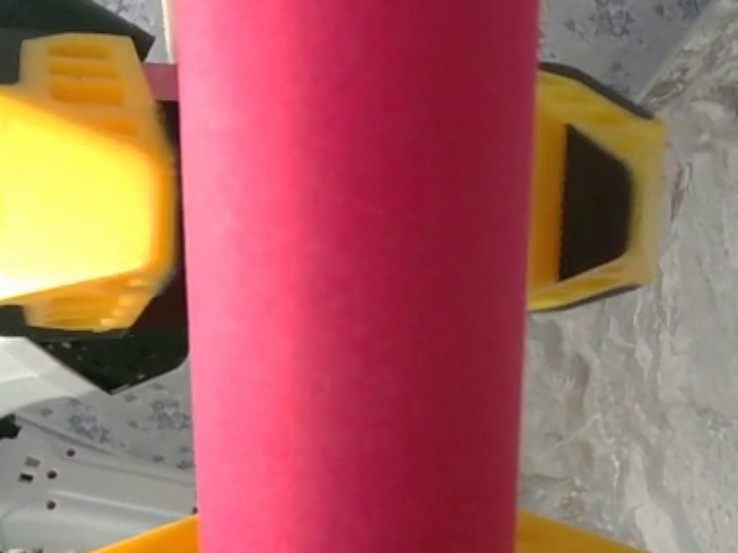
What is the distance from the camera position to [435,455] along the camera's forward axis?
1.93 inches

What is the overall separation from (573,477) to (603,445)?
30 mm

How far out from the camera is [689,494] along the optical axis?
1.484 ft

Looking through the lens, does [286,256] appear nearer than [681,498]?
Yes

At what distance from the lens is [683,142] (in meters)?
0.593

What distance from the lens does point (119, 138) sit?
103mm

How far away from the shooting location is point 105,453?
1.556ft

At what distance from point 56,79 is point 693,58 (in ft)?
2.019

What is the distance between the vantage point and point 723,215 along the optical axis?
52.6 cm

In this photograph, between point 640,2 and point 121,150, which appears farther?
point 640,2

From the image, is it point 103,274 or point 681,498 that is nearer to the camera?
point 103,274

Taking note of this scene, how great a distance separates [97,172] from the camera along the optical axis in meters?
0.104

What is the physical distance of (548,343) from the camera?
620 mm

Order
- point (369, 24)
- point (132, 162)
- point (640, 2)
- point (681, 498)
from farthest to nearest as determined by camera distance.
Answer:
point (640, 2) → point (681, 498) → point (132, 162) → point (369, 24)

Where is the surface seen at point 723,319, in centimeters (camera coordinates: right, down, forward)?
(22.1, 2.7, 48.8)

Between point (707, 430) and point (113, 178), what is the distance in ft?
1.445

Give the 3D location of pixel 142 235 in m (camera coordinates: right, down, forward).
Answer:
(-0.031, -0.006, 0.103)

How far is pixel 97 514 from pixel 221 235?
0.452 m

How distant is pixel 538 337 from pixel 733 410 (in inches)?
7.67

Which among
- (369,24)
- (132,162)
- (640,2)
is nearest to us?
(369,24)

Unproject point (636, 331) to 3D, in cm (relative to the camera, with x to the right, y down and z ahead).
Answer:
(18.7, 3.8, 54.6)

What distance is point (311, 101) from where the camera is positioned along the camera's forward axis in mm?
45

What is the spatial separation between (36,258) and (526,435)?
523 millimetres
